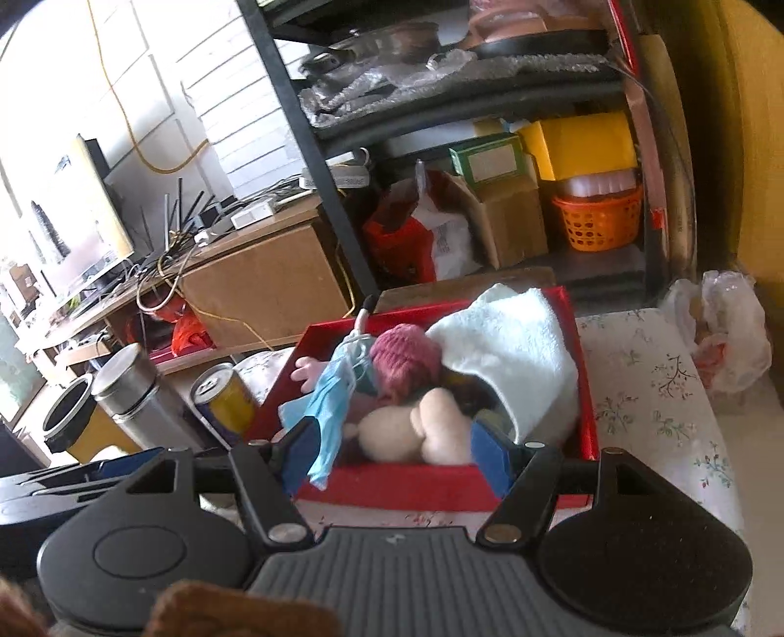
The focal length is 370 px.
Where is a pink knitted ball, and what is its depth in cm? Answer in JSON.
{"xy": [406, 361], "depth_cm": 25.5}
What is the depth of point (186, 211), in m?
0.99
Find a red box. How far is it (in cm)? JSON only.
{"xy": [401, 487], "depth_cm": 24.1}
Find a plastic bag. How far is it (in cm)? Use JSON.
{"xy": [417, 242], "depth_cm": 69.2}
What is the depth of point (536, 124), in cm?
50.8
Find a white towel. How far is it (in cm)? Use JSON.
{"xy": [507, 339], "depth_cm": 24.6}
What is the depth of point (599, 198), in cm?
59.8
